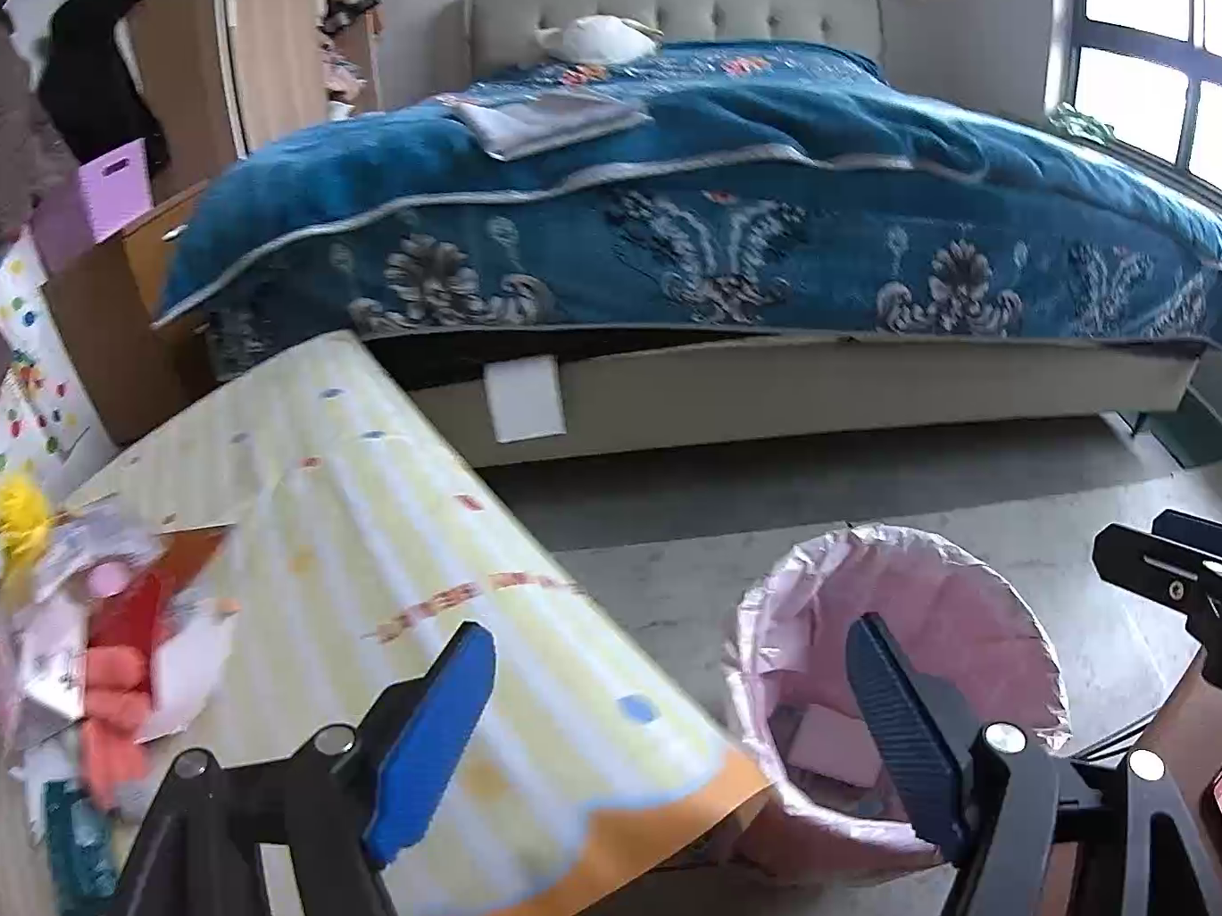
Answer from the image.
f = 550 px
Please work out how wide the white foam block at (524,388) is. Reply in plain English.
Probably around 0.085 m.

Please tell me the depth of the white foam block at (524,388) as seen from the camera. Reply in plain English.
Depth: 0.599 m.

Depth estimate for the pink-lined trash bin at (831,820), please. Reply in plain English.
I'd estimate 0.272 m.

